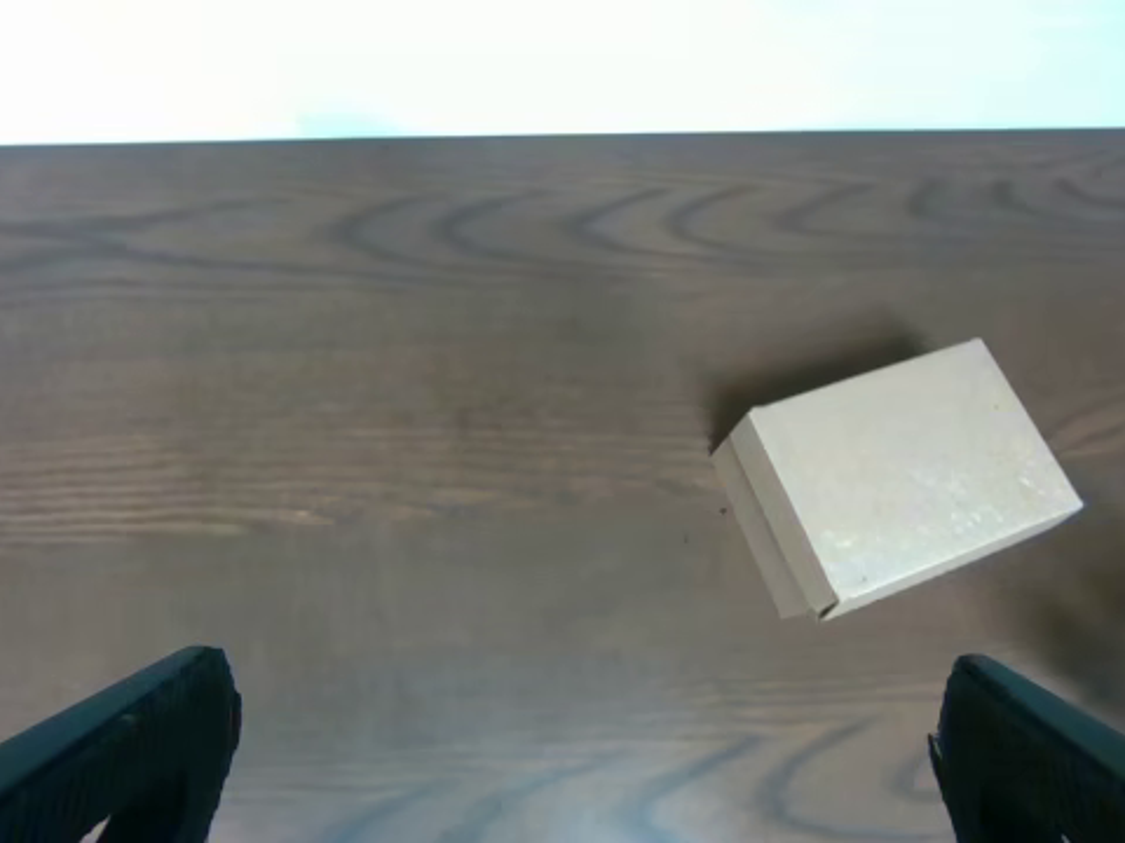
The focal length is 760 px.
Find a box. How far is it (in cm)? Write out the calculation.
Pixel: (891, 476)
Endpoints: (745, 533), (1026, 418)
Apparent span = sqrt((1026 - 745)**2 + (533 - 418)**2) = 304 px
Real span ~ 21.4 cm
Distance = focal length * real span / apparent span = 760 * 21.4 / 304 = 53.5 cm
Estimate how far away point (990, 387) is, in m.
0.545
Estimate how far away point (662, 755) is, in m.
0.523
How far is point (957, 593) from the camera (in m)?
0.593
